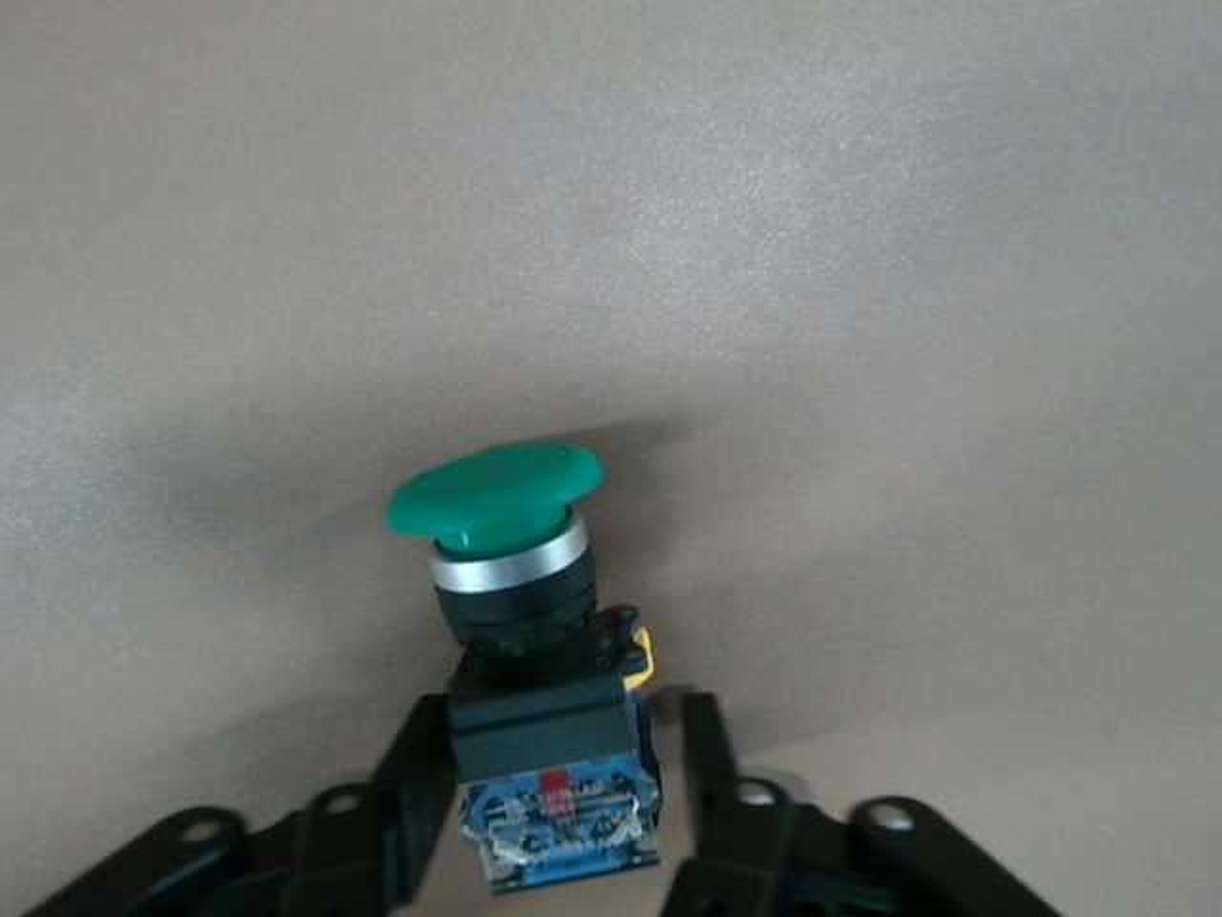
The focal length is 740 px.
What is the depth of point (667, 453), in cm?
15.0
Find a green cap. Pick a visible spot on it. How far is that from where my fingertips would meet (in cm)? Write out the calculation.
Where the fingertips would meet: at (566, 730), depth ≈ 16.4 cm
Green cap: at (499, 501), depth ≈ 12.6 cm
Forward = object depth - fingertip depth = 12.6 - 16.4 = -3.8 cm
Right of the fingertips ≈ -0.9 cm
Down from the fingertips ≈ -5.3 cm
Straight-line distance = √(forward² + right² + down²) = √((-3.8)² + (-0.9)² + (-5.3)²) = 6.6 cm
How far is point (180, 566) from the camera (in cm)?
15.0
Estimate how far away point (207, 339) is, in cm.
14.3
